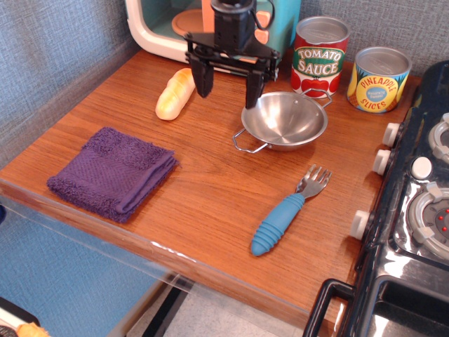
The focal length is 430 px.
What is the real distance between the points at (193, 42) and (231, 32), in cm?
4.8
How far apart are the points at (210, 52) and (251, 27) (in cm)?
5.2
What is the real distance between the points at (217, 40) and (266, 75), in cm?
6.1
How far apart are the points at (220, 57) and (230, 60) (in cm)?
1.1
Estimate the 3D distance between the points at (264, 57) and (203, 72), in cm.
7.0
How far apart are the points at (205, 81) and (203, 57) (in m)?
0.027
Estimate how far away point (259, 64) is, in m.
0.428
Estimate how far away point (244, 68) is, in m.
0.439
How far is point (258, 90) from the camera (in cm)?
43.9
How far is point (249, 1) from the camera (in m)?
0.400
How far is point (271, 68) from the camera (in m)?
0.430
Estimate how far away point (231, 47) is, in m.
0.420
